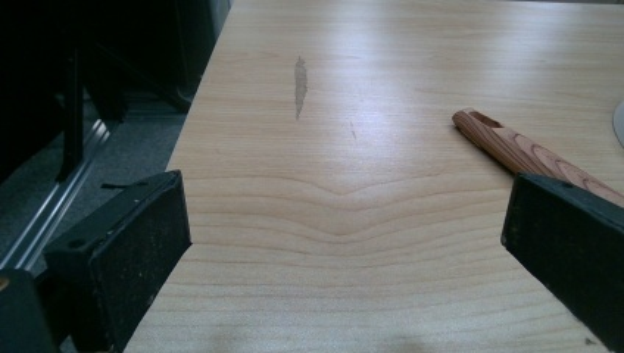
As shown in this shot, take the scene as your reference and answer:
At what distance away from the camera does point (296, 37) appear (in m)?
0.302

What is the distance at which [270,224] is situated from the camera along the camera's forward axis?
0.148 meters

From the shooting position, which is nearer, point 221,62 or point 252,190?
point 252,190

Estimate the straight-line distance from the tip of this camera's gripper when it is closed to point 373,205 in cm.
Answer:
5.0

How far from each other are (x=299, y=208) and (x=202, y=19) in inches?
51.80

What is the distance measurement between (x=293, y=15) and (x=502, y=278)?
31.9 cm

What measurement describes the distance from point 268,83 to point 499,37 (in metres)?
0.255

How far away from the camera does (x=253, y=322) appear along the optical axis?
0.116 meters

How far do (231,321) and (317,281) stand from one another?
0.035m

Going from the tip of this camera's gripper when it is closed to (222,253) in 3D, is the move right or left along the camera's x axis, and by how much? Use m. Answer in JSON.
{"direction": "left", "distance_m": 0.048}

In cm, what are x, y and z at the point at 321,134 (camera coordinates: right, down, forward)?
(0.6, -2.6, 19.7)

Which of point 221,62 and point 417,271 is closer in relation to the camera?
point 417,271

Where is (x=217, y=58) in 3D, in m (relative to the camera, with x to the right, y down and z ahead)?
(-0.079, -0.099, 0.266)

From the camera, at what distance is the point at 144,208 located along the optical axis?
7.0 cm

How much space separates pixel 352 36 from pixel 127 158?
105.5cm

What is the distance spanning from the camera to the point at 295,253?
5.41 inches

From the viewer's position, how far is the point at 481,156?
190 millimetres

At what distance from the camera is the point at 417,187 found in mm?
169

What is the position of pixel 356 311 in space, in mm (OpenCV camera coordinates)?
(17, 51, 121)

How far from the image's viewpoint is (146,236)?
0.070 m

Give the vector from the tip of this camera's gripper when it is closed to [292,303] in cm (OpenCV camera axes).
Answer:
(-1.7, 4.1, 0.8)

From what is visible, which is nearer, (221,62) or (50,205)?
(221,62)

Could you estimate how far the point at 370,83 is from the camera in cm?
24.6

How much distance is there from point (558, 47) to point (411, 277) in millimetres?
326

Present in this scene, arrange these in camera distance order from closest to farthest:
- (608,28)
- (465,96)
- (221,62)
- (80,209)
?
(465,96), (221,62), (608,28), (80,209)

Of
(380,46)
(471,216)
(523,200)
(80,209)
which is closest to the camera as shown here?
(523,200)

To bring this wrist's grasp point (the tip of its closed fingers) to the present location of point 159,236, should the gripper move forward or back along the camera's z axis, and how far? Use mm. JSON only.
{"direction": "back", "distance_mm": 39}
